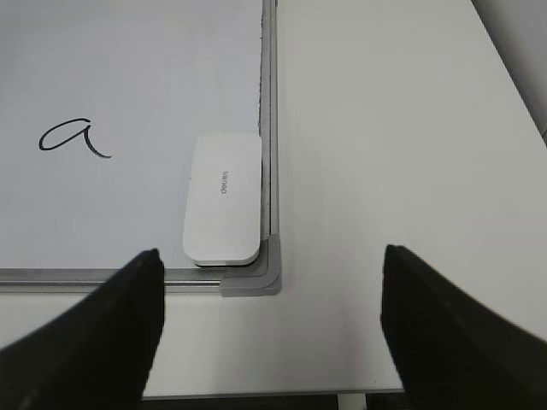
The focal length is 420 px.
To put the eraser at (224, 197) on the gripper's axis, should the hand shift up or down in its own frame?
Move down.
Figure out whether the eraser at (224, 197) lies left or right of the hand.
My answer: left.
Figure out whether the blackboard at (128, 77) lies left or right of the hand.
My answer: left.
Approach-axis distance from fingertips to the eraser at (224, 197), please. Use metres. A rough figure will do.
0.21 m more.
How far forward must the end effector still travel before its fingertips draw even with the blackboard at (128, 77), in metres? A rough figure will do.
0.38 m forward.
